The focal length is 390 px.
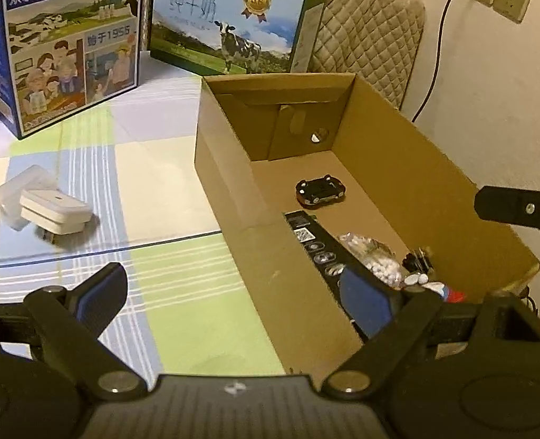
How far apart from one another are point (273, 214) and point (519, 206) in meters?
0.170

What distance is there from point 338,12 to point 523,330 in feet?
2.627

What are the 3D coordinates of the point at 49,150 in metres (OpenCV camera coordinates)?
(-0.284, -0.085, 0.447)

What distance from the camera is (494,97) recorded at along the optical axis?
740 mm

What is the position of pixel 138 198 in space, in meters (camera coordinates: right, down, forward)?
(-0.149, -0.022, 0.429)

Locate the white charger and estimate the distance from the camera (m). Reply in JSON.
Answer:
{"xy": [56, 210], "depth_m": 0.325}

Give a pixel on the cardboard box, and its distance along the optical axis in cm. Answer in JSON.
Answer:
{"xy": [446, 176], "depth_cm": 38.2}

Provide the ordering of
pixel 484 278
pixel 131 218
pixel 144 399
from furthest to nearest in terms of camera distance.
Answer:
pixel 131 218
pixel 484 278
pixel 144 399

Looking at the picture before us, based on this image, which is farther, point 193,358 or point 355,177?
point 355,177

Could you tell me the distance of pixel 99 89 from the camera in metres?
0.517

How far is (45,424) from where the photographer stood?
47 millimetres

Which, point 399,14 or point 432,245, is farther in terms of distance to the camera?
point 399,14

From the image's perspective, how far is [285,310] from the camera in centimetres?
30.2

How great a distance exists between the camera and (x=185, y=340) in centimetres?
33.0

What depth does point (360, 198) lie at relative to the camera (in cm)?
50.7

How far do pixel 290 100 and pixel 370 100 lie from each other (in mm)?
102

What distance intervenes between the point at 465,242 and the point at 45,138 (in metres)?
0.526

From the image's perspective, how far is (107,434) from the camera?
49 mm

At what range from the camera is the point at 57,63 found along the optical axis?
424 millimetres
